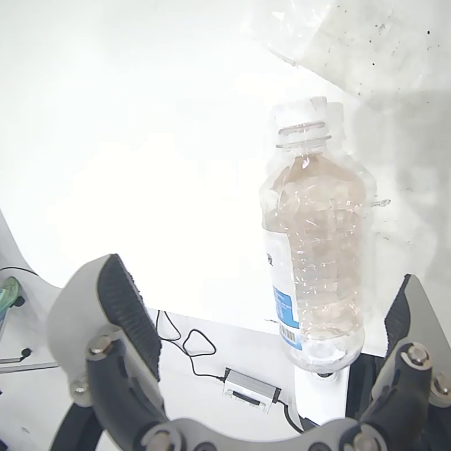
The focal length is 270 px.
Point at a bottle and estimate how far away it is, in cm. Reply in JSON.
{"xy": [314, 197], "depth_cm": 15.3}
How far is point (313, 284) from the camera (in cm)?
17.5
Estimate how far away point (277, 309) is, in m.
0.20
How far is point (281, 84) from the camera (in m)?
0.17
